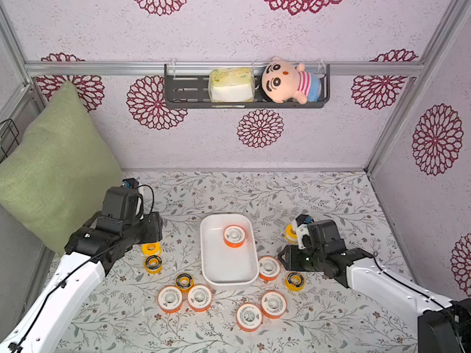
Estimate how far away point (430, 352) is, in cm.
44.9
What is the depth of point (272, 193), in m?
1.173
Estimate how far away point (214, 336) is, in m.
0.847
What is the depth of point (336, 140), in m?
1.196
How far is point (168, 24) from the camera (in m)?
0.874
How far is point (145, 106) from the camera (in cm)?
108.0
